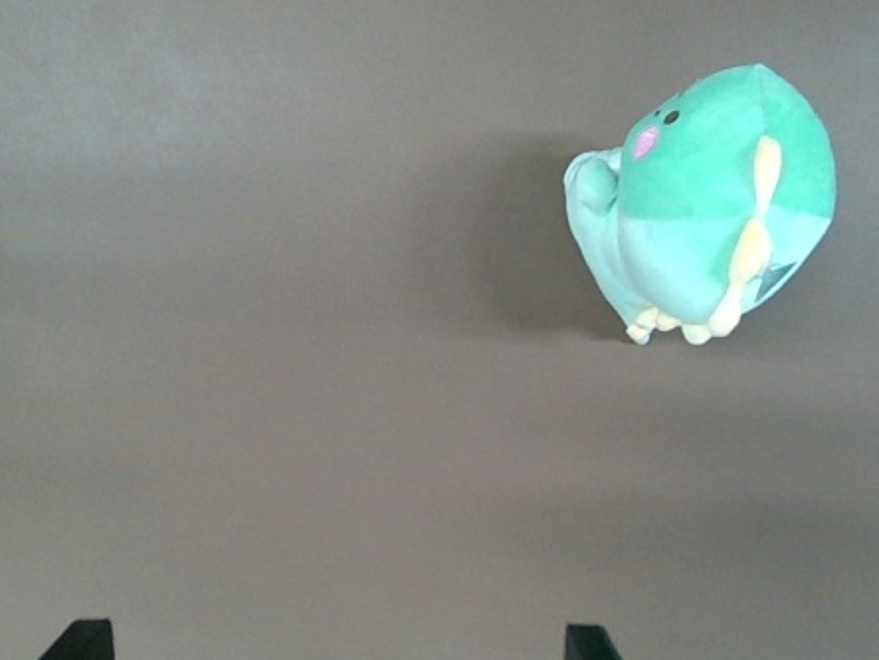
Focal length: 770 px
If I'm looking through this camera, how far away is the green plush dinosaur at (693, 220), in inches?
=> 14.3 in
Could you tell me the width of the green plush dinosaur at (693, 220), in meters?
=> 0.108 m
